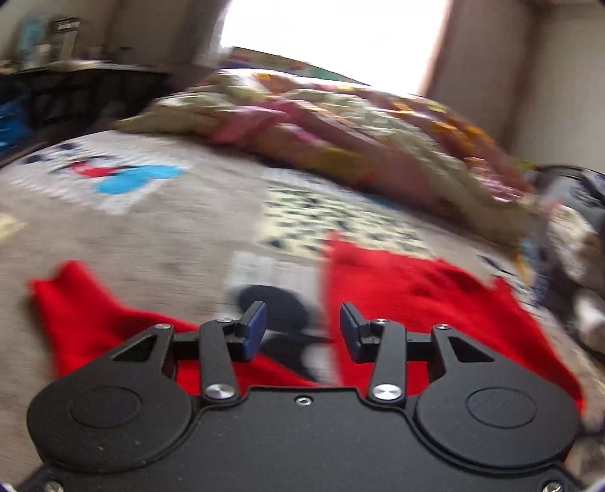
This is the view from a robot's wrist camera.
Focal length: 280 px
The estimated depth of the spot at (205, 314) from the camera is 20.4 cm.
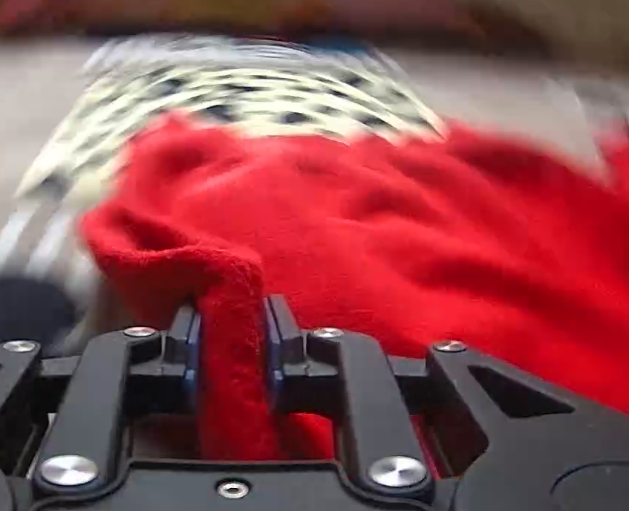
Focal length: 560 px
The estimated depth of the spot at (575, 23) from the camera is 65.7 cm.
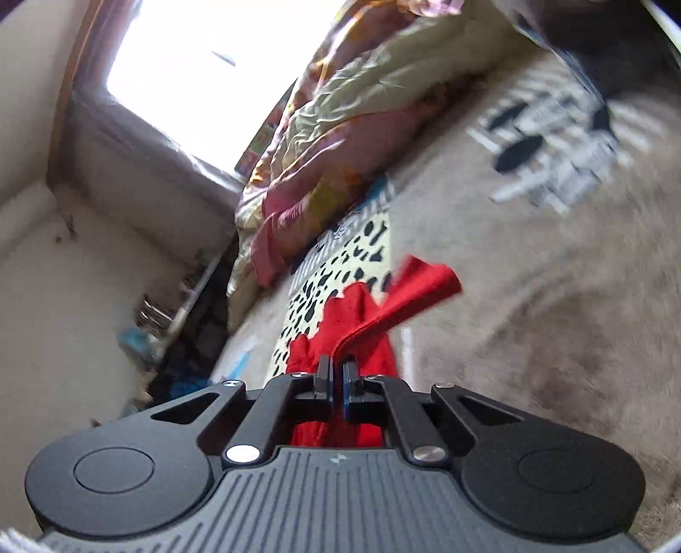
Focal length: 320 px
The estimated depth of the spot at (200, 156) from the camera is 165.2 cm.
